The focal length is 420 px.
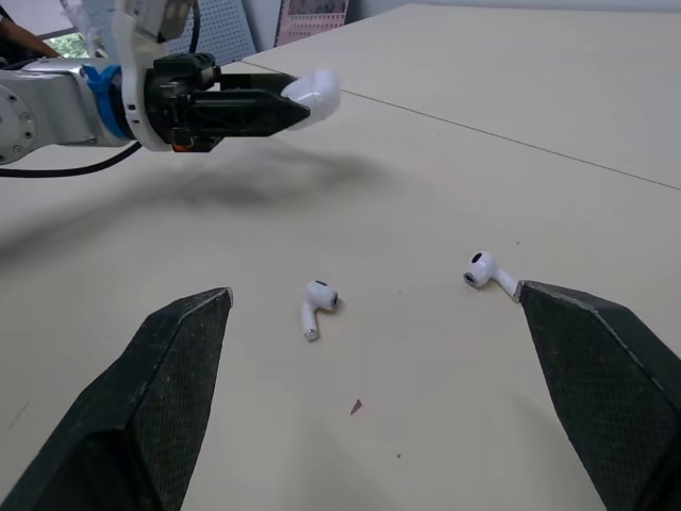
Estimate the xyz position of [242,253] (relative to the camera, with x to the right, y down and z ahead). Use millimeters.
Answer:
(-62, -2, 255)

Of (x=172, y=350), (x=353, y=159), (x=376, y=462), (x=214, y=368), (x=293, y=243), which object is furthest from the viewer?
(x=353, y=159)

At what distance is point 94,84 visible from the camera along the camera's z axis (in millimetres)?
270

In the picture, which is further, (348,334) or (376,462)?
(348,334)

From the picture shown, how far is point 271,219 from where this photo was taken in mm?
280

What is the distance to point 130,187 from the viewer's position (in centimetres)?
35.6

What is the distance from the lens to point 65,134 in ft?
0.941

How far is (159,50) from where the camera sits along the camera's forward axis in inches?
10.27

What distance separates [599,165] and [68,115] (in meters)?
0.354

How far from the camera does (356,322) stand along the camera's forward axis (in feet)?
0.646

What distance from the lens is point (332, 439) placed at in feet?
0.502

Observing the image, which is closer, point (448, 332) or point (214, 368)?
point (214, 368)

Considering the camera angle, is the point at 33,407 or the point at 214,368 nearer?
the point at 214,368

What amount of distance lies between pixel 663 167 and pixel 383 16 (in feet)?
2.191

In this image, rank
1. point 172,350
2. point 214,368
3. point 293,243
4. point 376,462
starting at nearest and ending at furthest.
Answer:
1. point 172,350
2. point 214,368
3. point 376,462
4. point 293,243

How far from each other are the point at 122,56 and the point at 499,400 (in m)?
0.278

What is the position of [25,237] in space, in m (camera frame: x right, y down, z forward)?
(-0.248, -0.016, 0.319)

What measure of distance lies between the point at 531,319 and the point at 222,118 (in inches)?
9.03

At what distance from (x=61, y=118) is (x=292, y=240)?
184mm

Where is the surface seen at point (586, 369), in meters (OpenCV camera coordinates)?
(0.044, 0.020, 0.075)

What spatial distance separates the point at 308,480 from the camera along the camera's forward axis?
14.2cm

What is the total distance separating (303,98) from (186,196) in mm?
127

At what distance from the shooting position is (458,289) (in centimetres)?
20.2
